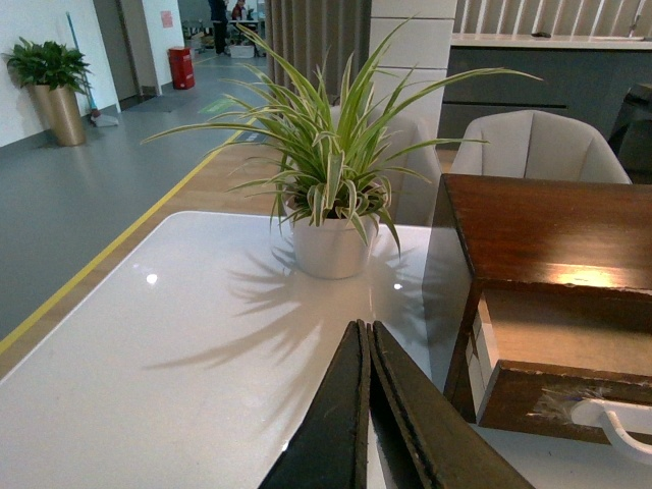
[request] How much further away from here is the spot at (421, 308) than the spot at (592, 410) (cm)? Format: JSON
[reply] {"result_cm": 35.5}
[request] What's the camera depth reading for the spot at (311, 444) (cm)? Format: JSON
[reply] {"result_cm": 6.2}
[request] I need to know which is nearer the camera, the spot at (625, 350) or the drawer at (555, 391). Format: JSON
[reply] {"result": "drawer at (555, 391)"}
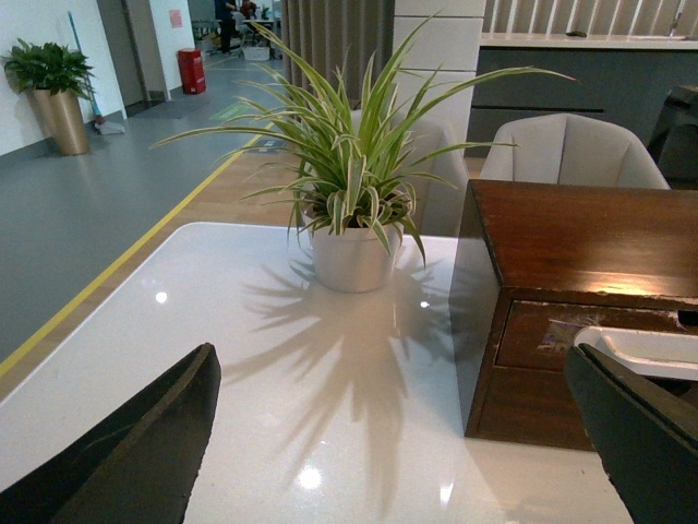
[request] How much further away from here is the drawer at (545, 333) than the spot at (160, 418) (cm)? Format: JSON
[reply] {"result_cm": 31.0}
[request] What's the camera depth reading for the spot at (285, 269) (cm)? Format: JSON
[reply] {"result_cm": 79.4}
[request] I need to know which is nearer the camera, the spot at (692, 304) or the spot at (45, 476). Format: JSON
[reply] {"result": "spot at (45, 476)"}
